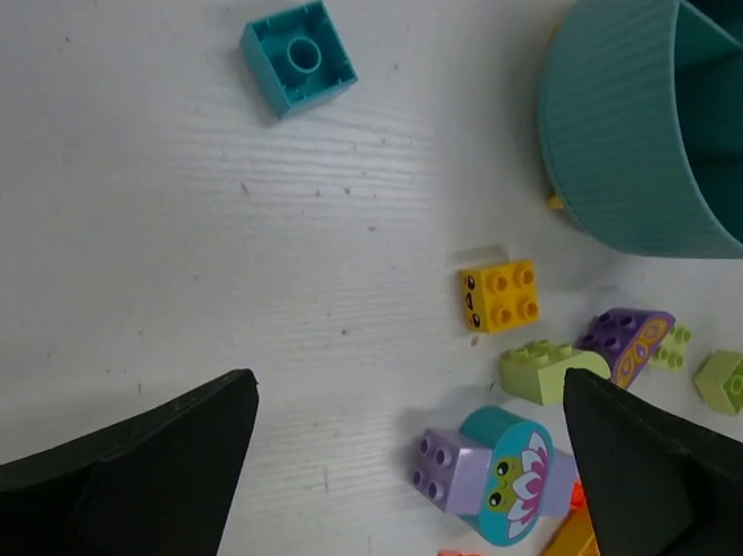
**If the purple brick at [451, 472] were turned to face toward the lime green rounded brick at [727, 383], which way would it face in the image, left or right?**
right

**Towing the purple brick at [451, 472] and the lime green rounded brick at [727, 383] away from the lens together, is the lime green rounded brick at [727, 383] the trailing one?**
no

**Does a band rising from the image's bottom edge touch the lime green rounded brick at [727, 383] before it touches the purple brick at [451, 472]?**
no

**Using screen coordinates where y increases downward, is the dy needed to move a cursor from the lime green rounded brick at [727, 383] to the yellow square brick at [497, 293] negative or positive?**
negative

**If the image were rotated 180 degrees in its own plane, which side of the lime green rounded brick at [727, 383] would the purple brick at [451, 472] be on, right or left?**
right

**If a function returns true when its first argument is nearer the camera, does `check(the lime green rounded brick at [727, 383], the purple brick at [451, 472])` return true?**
no

